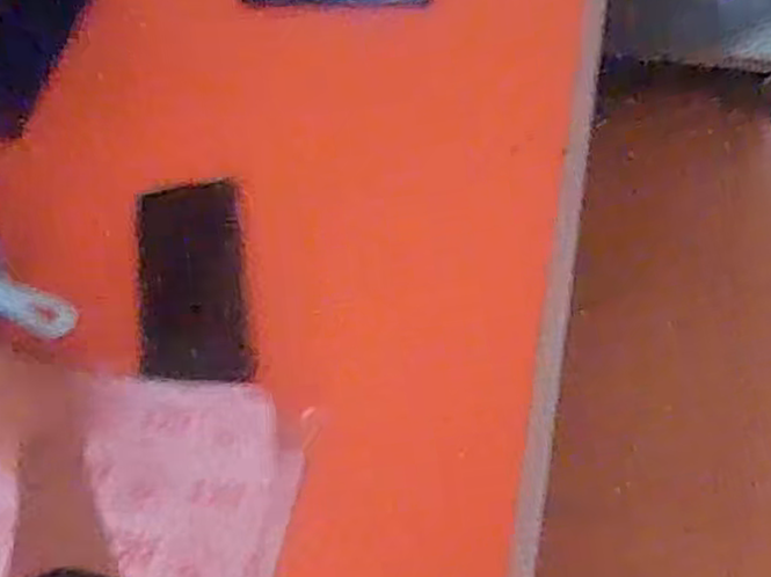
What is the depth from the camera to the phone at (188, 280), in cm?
60.1
